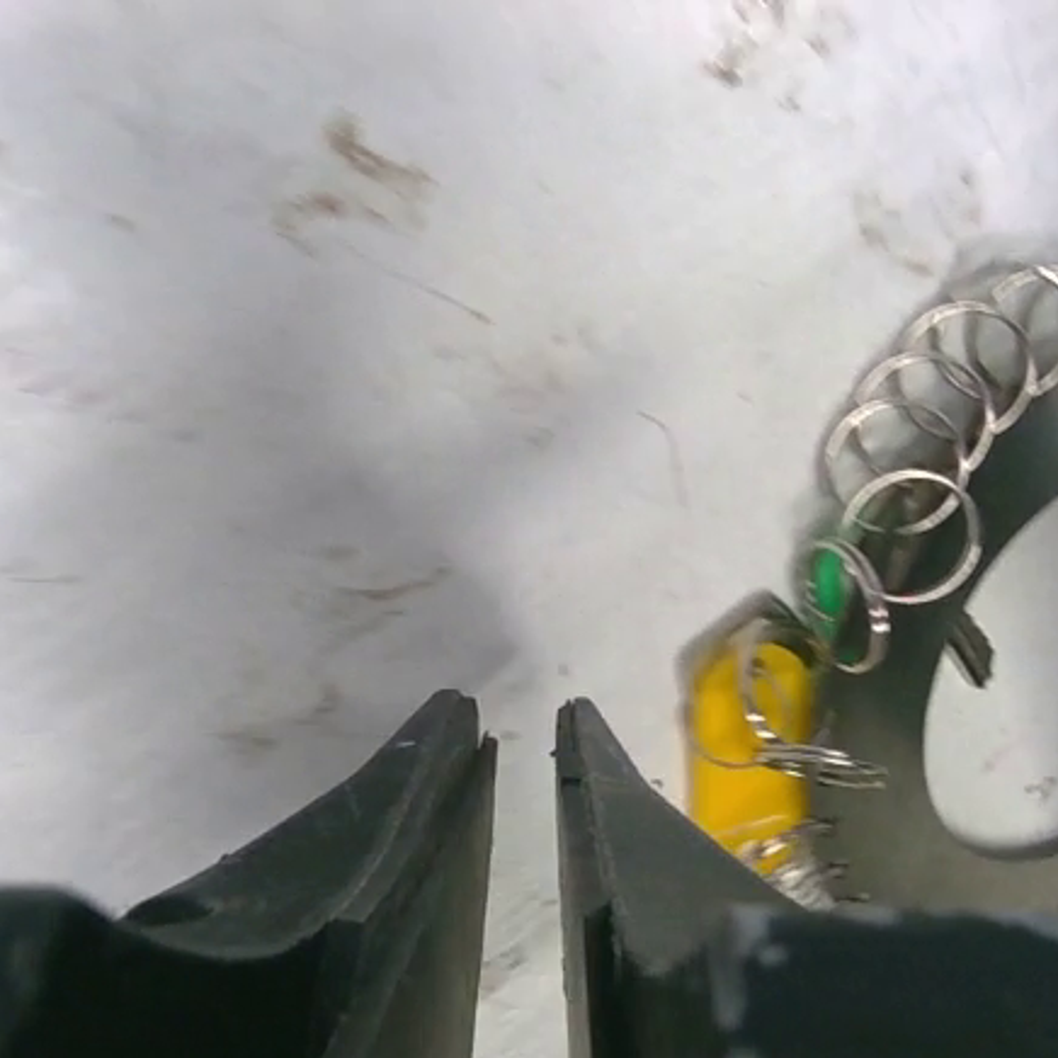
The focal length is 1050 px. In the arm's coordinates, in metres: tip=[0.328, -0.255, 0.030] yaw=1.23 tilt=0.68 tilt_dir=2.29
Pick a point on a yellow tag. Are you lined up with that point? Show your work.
Yellow tag: pixel (748, 801)
Going straight down, the gripper lands at: (475, 665)
Error right in the image ≈ 0.050 m
Error up in the image ≈ -0.033 m
Image right, in the arm's axes = (cos(yaw), sin(yaw)) = (cos(1.23), sin(1.23)) = (0.334, 0.942)
Image up, in the arm's axes = (-sin(yaw), cos(yaw)) = (-0.942, 0.334)
Move = error right · image right + error up · image up = 0.050 · (0.334, 0.942) + (-0.033) · (-0.942, 0.334) = (0.048, 0.036) m
New position = tip + move = (0.328, -0.255) + (0.048, 0.036) = (0.376, -0.219) m
Length of the move = √(0.048² + 0.036²) = 0.060 m
Lined up (within 0.02 m)? 0.060 ≥ 0.02, so no
